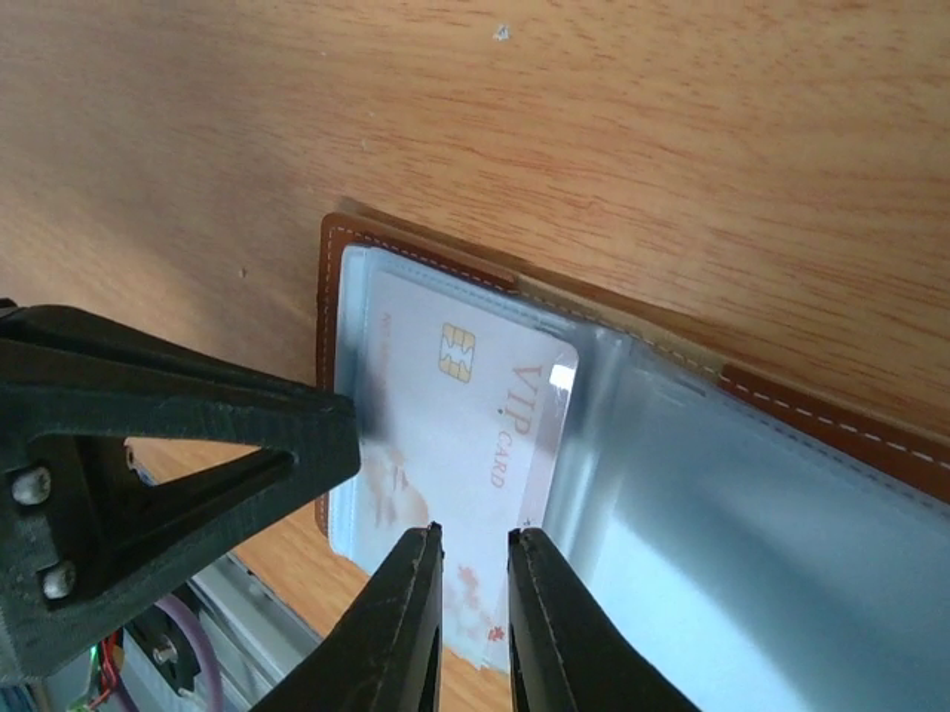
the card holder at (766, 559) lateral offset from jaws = right: 0.048 meters
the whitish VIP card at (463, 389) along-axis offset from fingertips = 0.036 meters
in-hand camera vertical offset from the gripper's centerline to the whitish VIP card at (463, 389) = up: 0.012 meters
